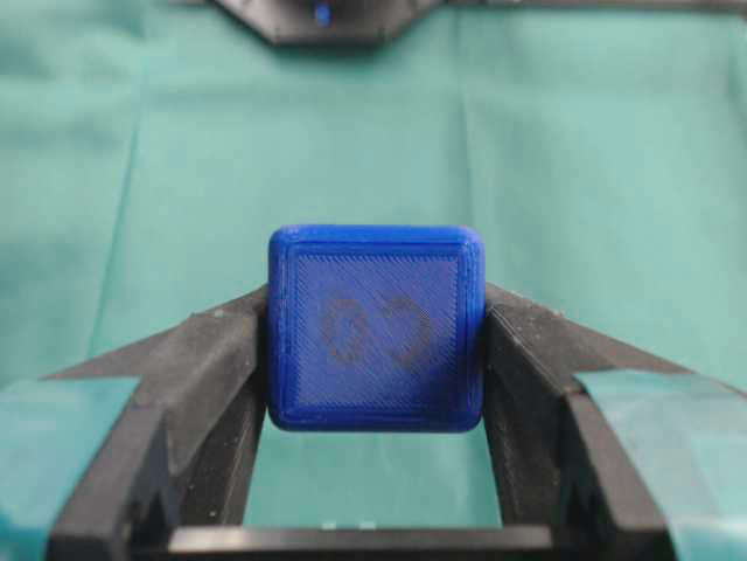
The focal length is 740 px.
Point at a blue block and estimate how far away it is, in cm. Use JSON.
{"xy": [377, 306], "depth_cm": 14.5}
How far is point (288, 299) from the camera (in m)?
0.144
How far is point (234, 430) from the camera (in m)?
0.136
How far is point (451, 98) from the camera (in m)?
0.544
